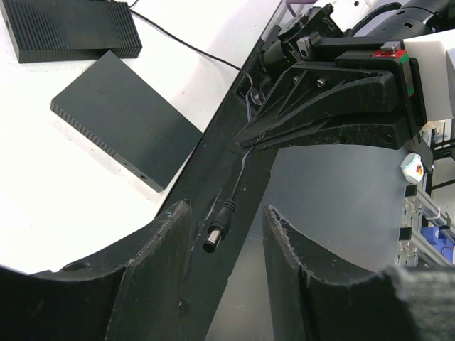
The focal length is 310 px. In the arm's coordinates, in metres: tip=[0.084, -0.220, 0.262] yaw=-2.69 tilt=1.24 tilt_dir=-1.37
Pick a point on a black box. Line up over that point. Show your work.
Black box: pixel (108, 104)
Where the gripper would land: (105, 236)
Offset right in the picture ≈ -0.019 m
Offset up in the picture ≈ 0.150 m
Picture right, in the arm's axes = (cos(yaw), sin(yaw)) = (cos(-2.69), sin(-2.69)) = (-0.900, -0.436)
Picture up, in the arm's axes = (-sin(yaw), cos(yaw)) = (0.436, -0.900)
Move = offset right * picture right + offset up * picture up = -0.019 * (-0.900, -0.436) + 0.150 * (0.436, -0.900) = (0.083, -0.127) m
Target = tip + move = (0.084, -0.220) + (0.083, -0.127) = (0.167, -0.347) m
Distance to move = sqrt(0.083^2 + (-0.127)^2) = 0.152 m
Lined up before the move (within 0.02 m)? 0.152 >= 0.02, so no
